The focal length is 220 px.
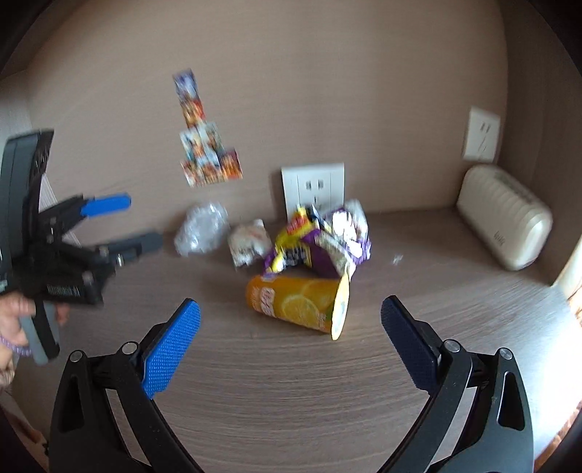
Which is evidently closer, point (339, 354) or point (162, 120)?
point (339, 354)

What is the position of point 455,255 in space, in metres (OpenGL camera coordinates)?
(0.227, -0.023, -0.245)

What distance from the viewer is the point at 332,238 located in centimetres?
21.2

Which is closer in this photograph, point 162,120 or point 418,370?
point 418,370

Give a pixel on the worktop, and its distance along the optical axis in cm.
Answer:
[291, 400], 14.8 cm

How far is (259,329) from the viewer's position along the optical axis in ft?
0.679

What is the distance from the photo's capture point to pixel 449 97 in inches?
8.32

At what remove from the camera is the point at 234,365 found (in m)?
0.177

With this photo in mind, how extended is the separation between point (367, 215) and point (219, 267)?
23.1 centimetres

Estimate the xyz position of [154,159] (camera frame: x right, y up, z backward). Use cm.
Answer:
(-19.8, 11.6, -26.9)

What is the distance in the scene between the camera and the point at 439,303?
0.649ft

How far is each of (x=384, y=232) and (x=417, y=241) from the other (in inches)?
2.01

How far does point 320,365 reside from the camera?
0.171m

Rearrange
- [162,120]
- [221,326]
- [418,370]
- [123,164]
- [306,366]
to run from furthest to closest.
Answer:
[123,164]
[162,120]
[221,326]
[306,366]
[418,370]

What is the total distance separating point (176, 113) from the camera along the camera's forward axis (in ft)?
0.759

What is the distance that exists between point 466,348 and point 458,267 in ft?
0.381

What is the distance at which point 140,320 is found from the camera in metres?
0.217

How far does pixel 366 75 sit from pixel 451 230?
25.8 cm
